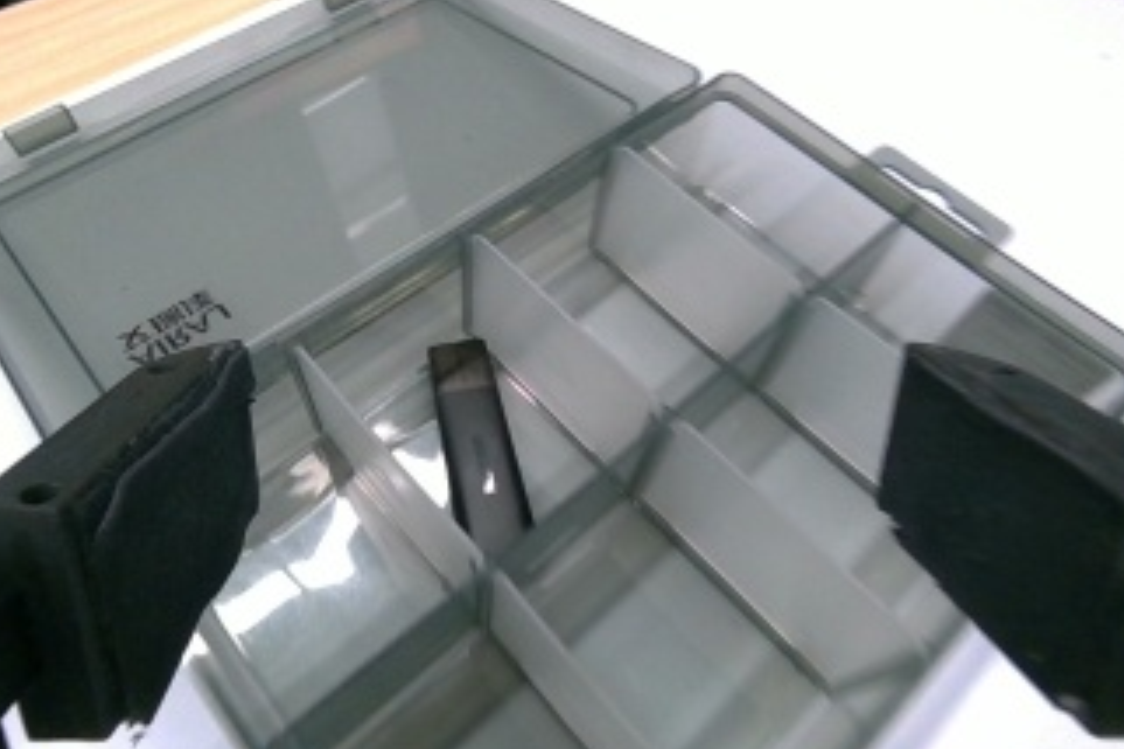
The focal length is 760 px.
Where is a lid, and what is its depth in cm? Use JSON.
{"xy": [204, 197], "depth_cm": 22.9}
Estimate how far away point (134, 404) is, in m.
0.081
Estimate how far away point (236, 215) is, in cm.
22.6
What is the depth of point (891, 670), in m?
0.141
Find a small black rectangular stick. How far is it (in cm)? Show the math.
Position in the image: (488, 498)
Edges: (446, 455), (510, 439)
Size in the image = √((510 − 446)² + (455 − 439)²) = 66 px
Actual size ≈ 1.6 cm
Distance from the camera = focal length × actual size ÷ size in the image = 760 × 1.6 ÷ 66 = 18.4 cm
